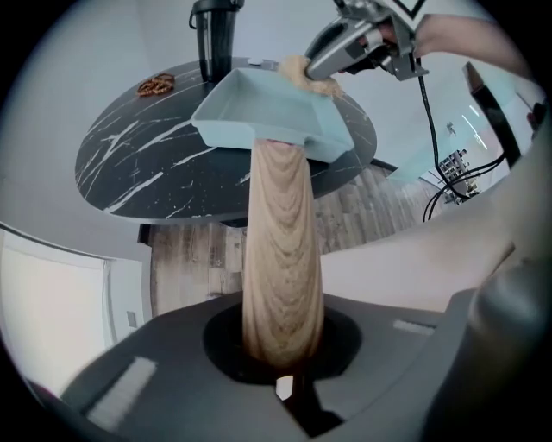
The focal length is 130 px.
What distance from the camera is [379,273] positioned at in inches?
6.71

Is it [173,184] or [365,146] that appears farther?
[365,146]

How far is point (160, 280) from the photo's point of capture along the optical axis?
63.6 cm

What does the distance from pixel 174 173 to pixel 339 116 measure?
0.21 metres

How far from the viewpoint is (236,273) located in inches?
30.17

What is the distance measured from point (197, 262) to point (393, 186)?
2.24 m

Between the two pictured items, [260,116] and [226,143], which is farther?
[260,116]

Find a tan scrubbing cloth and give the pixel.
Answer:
(300,75)

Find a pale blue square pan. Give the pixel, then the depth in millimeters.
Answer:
(268,111), 161 millimeters

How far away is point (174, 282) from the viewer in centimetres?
65.9

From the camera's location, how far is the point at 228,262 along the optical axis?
77.6cm

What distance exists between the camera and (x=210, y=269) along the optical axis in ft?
2.42

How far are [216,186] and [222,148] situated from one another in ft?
0.17

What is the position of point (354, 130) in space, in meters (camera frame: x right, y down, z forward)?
(0.151, -0.174, 0.201)

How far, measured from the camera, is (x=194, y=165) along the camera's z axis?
0.377 feet

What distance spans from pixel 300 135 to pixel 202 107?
11.0 cm

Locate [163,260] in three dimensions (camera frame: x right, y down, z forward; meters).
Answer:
(-0.746, 0.264, 0.683)

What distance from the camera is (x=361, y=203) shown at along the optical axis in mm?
1091

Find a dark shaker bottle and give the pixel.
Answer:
(216, 35)

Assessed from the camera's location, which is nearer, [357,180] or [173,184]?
[173,184]
